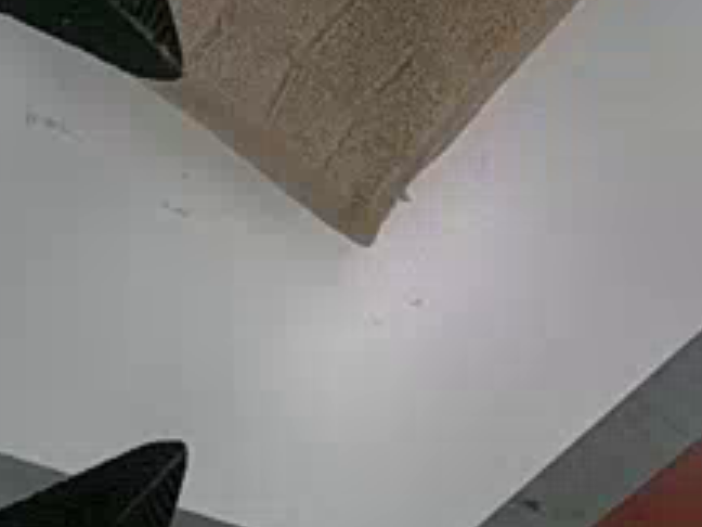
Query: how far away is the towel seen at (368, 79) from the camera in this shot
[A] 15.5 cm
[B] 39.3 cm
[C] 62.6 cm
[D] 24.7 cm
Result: D
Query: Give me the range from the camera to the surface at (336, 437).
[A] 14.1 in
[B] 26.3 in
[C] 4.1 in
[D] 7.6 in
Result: A
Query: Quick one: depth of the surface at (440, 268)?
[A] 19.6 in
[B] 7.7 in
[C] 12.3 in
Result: C
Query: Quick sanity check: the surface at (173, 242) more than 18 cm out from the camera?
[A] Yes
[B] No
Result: A
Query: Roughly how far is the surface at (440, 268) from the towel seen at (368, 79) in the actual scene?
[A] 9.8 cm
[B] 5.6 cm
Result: A
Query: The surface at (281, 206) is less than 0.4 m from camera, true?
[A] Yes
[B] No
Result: A
